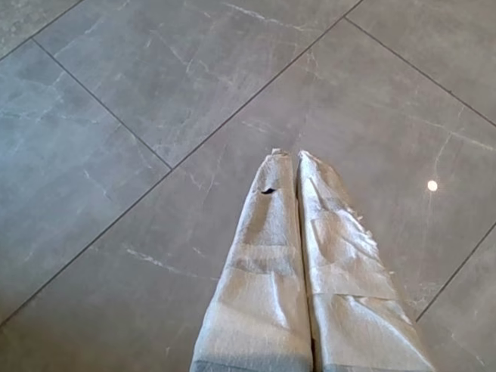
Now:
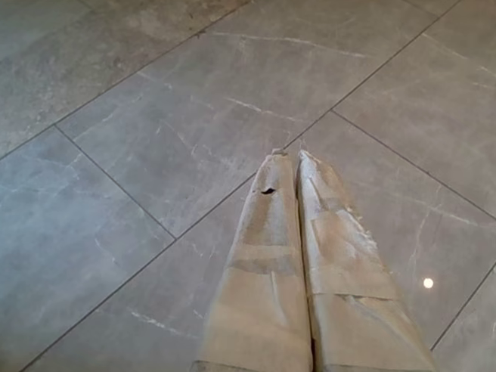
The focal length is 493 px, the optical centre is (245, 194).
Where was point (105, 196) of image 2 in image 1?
[93, 121]
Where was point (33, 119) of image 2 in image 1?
[7, 31]
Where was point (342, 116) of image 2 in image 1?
[357, 24]
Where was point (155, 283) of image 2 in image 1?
[151, 218]
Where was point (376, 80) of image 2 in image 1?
out of view
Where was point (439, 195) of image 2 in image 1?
[462, 118]
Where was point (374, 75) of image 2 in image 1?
out of view
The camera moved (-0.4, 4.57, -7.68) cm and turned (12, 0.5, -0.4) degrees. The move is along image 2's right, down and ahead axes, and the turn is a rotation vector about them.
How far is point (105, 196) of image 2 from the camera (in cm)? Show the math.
In image 1: (93, 121)
Lens distortion: small
With the camera's turn undone = (93, 121) rotated by (-12, -0.5, 0.4) degrees = (90, 224)
Disparity in y = 224 - 196 = 28 px
Pixels from centre = 224 - 194 = 30 px
Depth = (focal length * move down - pixels from centre * move ahead) / disparity = (493 * 4.57 - 30 * (-7.68)) / 28 = (2253.01 - (-230.4)) / 28 = 2483.41 / 28 = 88.7 cm
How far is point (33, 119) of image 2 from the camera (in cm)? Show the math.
In image 1: (7, 31)
Lens distortion: small
With the camera's turn undone = (7, 31) rotated by (-12, -0.5, 0.4) degrees = (13, 138)
Disparity in x = 13 - 33 = -20 px
Pixels from centre = 13 - 245 = -232 px
Depth = (focal length * move right - pixels from centre * move ahead) / disparity = (493 * (-0.4) - (-232) * (-7.68)) / (-20) = (-197.2 - 1781.76) / (-20) = -1978.96 / (-20) = 98.9 cm
